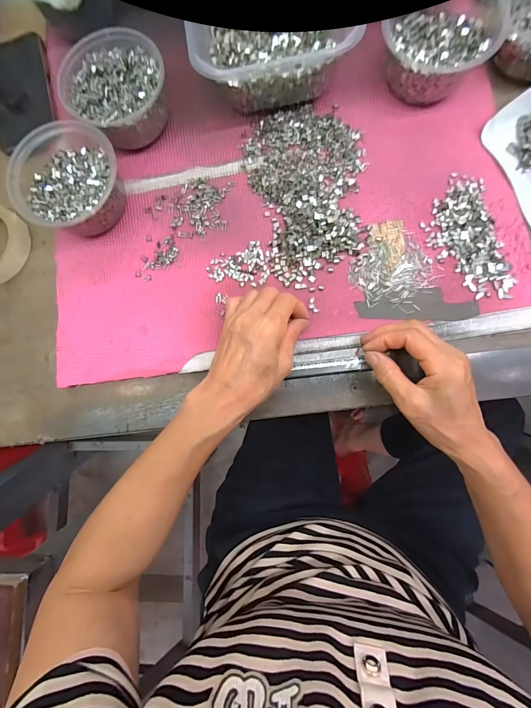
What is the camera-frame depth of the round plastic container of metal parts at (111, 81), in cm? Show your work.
Edge pixels: (114, 27), (115, 148)
Physical size across the line of sight: about 14.0 cm
Size in pixels = sqrt((115 - 114)^2 + (148 - 27)^2) = 121 px
Focal length: about 320 px
Distance from the camera = focal length * physical size / size in pixels = 320 * 14.0 / 121 = 37.0 cm
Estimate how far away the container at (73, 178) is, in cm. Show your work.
Edge pixels: (6, 183), (124, 183)
Physical size across the line of sight: about 13.3 cm
Size in pixels = 124 - 6 = 118 px
Distance from the camera = focal length * physical size / size in pixels = 320 * 13.3 / 118 = 36.1 cm
